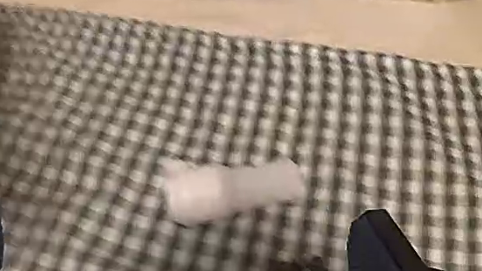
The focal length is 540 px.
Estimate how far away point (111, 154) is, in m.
0.450
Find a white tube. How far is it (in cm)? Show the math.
Location: (230, 190)
Opposite edges: (162, 192), (307, 192)
Apparent size = 307 - 162 = 145 px
True size ≈ 10.8 cm
Distance from the camera = focal length * true size / apparent size = 540 * 10.8 / 145 = 40.2 cm
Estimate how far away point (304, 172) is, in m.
0.419
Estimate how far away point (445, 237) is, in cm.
35.3
